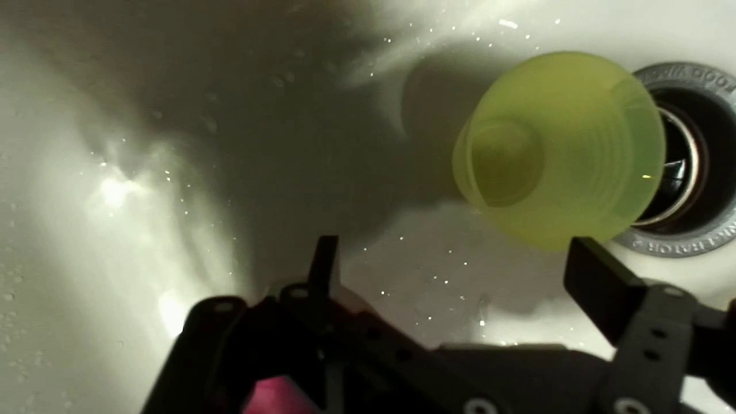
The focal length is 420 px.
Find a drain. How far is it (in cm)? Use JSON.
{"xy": [681, 248], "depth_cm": 24.3}
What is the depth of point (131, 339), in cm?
25.0
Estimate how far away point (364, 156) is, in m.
0.245
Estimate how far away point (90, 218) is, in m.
0.248
